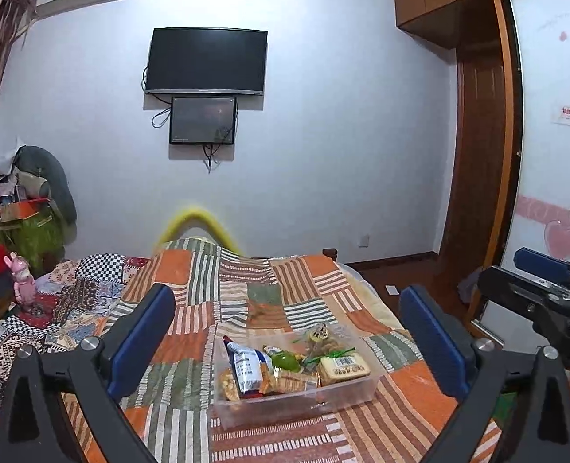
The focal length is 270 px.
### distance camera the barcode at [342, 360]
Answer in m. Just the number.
0.40

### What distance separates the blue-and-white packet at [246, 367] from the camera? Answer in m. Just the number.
0.35

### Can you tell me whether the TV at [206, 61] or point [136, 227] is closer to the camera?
TV at [206, 61]

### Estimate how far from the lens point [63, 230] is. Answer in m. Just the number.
1.44

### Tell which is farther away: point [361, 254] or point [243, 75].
point [361, 254]

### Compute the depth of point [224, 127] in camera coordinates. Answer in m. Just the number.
1.50

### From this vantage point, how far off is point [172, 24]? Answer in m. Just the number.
1.24

